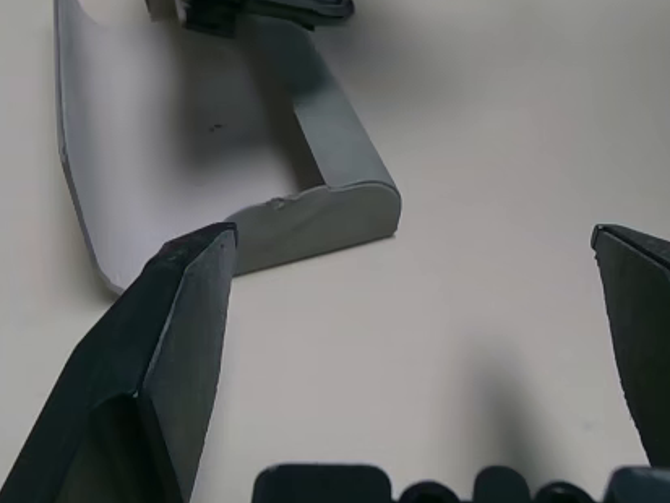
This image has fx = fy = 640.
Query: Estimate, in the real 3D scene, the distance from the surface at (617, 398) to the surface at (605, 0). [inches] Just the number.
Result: 8.0
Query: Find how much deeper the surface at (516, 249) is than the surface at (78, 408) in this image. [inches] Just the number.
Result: 4.2
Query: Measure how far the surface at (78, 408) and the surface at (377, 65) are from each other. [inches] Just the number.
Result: 7.9
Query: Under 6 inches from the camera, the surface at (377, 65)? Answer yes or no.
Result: No.
